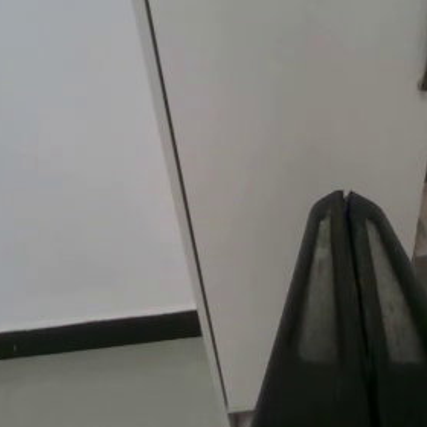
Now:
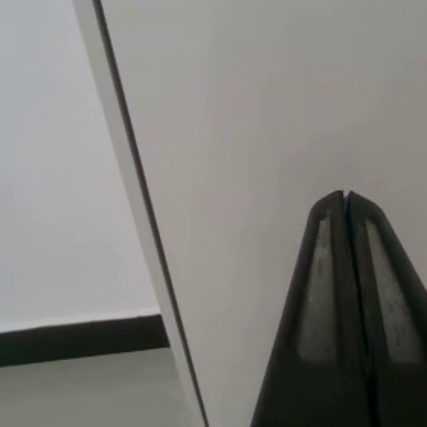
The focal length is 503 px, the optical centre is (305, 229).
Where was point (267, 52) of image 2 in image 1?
[270, 169]
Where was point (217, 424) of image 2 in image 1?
[234, 384]
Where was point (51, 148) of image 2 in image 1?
[110, 192]
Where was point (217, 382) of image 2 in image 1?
[236, 354]
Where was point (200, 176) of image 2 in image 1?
[232, 230]
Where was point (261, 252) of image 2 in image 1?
[265, 272]
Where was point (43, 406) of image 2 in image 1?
[94, 383]
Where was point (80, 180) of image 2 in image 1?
[129, 214]
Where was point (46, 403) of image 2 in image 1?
[96, 381]
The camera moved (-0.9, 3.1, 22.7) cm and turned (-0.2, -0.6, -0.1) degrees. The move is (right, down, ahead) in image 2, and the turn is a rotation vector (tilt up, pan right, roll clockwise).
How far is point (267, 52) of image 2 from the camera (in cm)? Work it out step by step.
Same point in image 1: (270, 169)
Lens distortion: small
Without the rotation = (270, 169) rotated by (0.2, 0.6, 0.1) degrees = (275, 167)
Parallax in y = 167 − 52 = 115 px
Pixels from centre = 167 − 229 = -62 px
Depth = (focal length × move down − pixels from centre × move ahead) ÷ parallax = (503 × 3.1 − (-62) × 22.7) ÷ 115 = (1559.3 − (-1407.4)) ÷ 115 = 2966.7 ÷ 115 = 25.8 cm
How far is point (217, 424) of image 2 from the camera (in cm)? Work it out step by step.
Same point in image 1: (234, 384)
Lens distortion: small
Without the rotation = (234, 384) rotated by (0.2, 0.6, 0.1) degrees = (239, 382)
Parallax in y = 382 − 424 = -42 px
Pixels from centre = 382 − 229 = 153 px
Depth = (focal length × move down − pixels from centre × move ahead) ÷ parallax = (503 × 3.1 − 153 × 22.7) ÷ (-42) = (1559.3 − 3473.1) ÷ (-42) = -1913.8 ÷ (-42) = 45.6 cm
